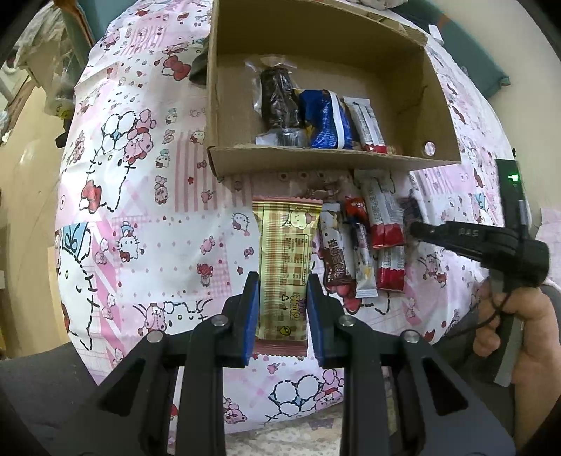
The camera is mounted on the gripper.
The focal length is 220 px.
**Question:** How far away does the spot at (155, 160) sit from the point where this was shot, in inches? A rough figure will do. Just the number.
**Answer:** 8

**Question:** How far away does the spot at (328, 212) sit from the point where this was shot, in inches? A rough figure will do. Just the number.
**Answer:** 9

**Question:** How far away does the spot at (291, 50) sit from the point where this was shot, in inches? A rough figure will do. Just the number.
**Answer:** 9

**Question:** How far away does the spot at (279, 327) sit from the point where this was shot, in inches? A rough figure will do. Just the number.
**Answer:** 4

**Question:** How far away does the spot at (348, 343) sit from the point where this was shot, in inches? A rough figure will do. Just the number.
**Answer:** 3

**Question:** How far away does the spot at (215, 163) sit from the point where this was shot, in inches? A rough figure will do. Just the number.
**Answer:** 6

